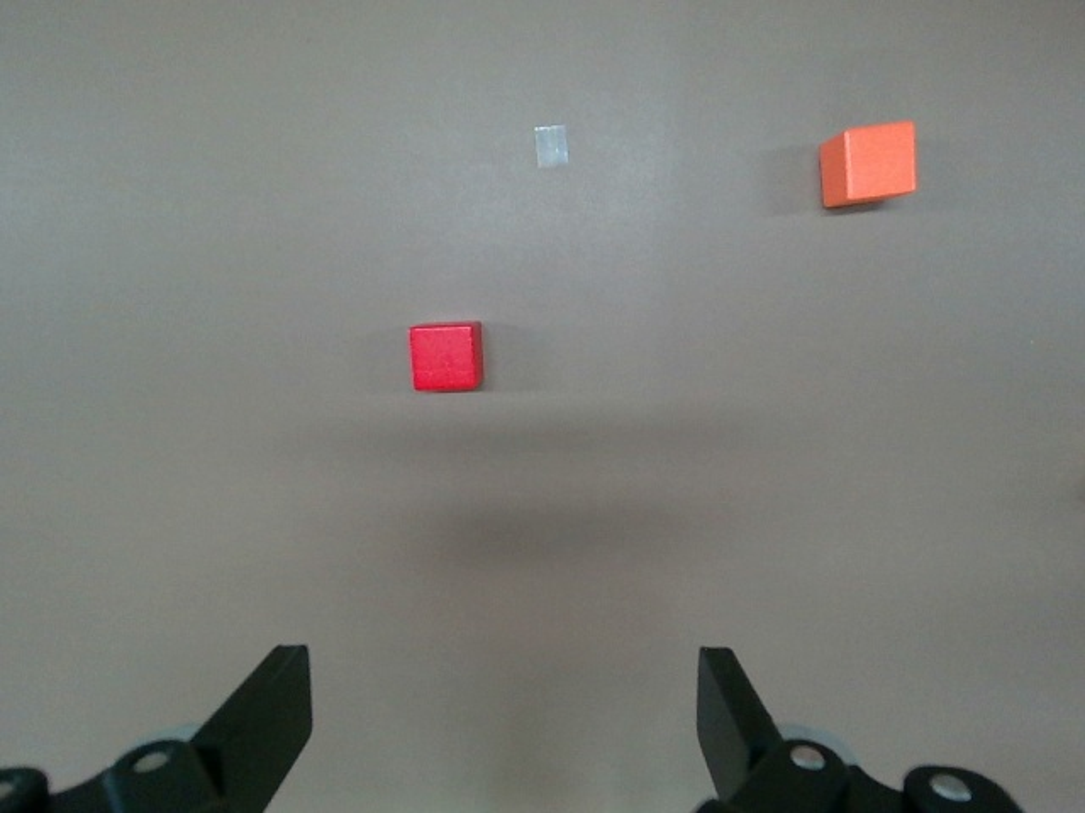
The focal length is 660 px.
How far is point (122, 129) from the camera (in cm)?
51.7
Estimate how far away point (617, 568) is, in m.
0.579
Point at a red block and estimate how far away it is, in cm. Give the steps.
Position in the image: (446, 351)
Opposite edges: (411, 356), (482, 356)
Size in the image = 482 - 411 = 71 px
True size: about 5.4 cm
Depth = focal length * true size / size in the image = 660 * 5.4 / 71 = 50.2 cm
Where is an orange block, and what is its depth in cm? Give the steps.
Position in the image: (868, 161)
Opposite edges: (863, 127), (874, 200)
Size in the image = sqrt((874 - 863)^2 + (200 - 127)^2) = 74 px
True size: about 5.1 cm
Depth = focal length * true size / size in the image = 660 * 5.1 / 74 = 45.5 cm
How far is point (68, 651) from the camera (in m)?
0.607
